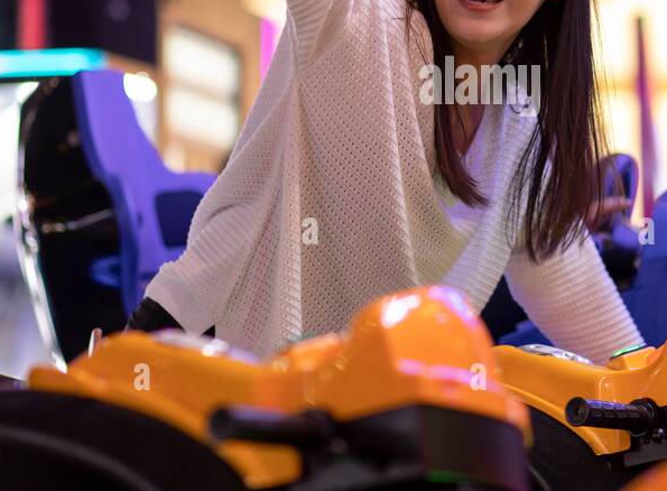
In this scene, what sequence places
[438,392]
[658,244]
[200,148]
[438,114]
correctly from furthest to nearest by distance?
[200,148]
[658,244]
[438,114]
[438,392]

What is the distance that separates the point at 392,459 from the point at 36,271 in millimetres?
1236

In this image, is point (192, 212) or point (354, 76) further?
point (192, 212)

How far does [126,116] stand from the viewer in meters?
1.98

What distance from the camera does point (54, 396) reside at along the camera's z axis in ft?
2.81

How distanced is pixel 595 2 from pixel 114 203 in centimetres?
65

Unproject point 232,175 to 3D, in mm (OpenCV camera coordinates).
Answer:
(-89, -62, 1442)

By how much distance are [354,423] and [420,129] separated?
63cm

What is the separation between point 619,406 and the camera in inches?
44.2

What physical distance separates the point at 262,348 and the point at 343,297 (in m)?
0.09

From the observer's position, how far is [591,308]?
1.54 meters

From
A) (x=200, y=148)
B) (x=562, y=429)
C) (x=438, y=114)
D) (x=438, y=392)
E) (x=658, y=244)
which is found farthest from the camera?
(x=200, y=148)

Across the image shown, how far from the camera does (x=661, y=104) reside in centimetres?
626

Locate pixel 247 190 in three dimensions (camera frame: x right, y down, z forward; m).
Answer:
(-0.08, -0.05, 1.44)

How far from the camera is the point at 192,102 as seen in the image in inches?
197

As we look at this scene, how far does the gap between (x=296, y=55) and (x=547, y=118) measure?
246mm

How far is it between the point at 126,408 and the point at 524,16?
0.78 metres

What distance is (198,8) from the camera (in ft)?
16.5

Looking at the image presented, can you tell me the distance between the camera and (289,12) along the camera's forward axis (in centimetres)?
140

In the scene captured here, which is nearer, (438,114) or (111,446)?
(111,446)

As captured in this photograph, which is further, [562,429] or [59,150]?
[59,150]

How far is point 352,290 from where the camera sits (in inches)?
55.5

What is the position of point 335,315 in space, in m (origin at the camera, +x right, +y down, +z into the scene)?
(0.00, 0.06, 1.42)
